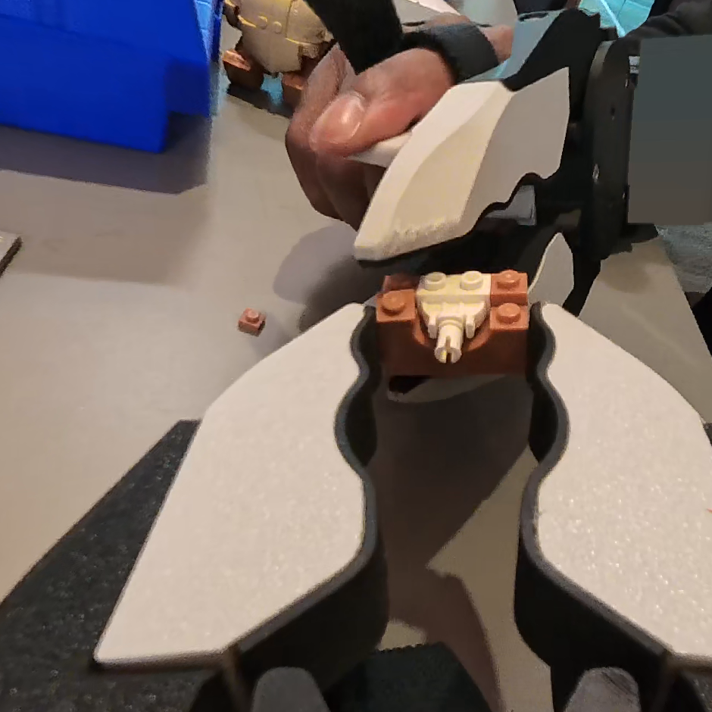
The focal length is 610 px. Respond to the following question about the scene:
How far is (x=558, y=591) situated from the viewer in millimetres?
65

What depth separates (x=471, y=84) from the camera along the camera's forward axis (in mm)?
145

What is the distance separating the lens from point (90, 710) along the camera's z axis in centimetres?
6.2

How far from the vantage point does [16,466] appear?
19.5cm

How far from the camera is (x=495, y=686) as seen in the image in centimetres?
17.3

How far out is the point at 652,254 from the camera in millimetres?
368

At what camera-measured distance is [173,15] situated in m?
0.259

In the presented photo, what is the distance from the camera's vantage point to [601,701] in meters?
0.053
